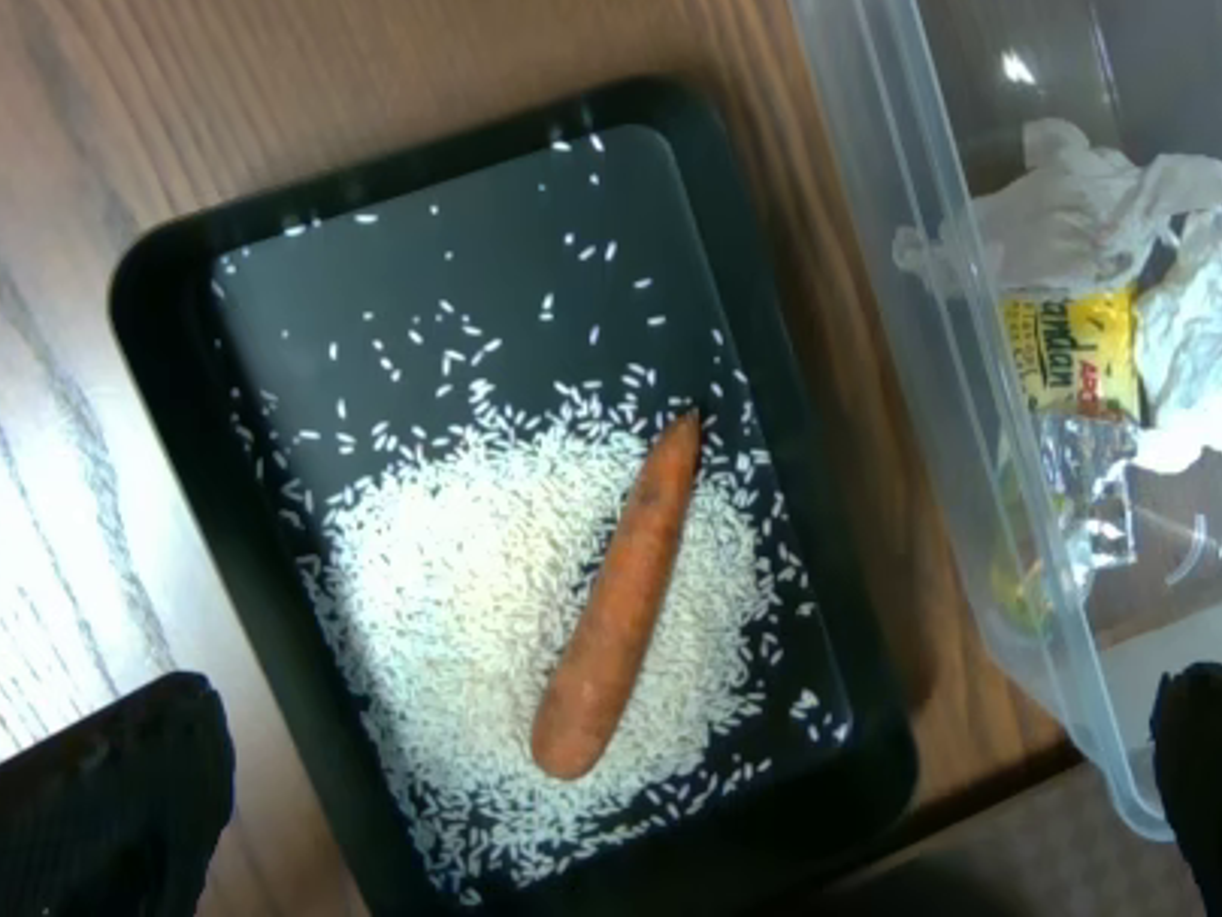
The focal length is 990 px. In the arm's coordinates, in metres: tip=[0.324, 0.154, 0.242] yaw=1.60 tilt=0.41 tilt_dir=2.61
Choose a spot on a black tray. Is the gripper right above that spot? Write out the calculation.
Black tray: pixel (167, 343)
Where the gripper would land: (515, 390)
Error right in the picture ≈ -0.109 m
Error up in the picture ≈ 0.017 m
Picture right, in the arm's axes = (cos(yaw), sin(yaw)) = (cos(1.60), sin(1.60)) = (-0.029, 1.000)
Picture up, in the arm's axes = (-sin(yaw), cos(yaw)) = (-1.000, -0.029)
Move = error right * picture right + error up * picture up = -0.109 * (-0.029, 1.000) + 0.017 * (-1.000, -0.029) = (-0.014, -0.109) m
New position = tip + move = (0.324, 0.154) + (-0.014, -0.109) = (0.310, 0.045) m
Length of the move = sqrt((-0.014)^2 + (-0.109)^2) = 0.110 m
Lined up (within 0.02 m)? 0.110 >= 0.02, so no
